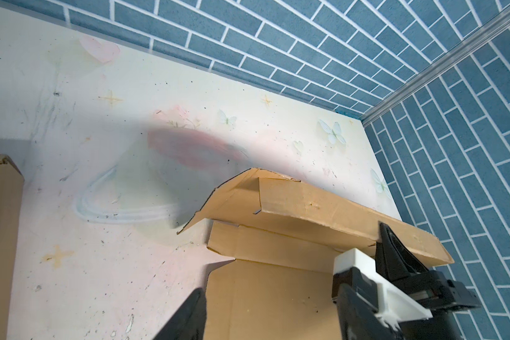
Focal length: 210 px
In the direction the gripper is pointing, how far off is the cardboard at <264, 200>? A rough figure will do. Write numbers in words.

Eleven centimetres

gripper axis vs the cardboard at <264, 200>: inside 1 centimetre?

Nope

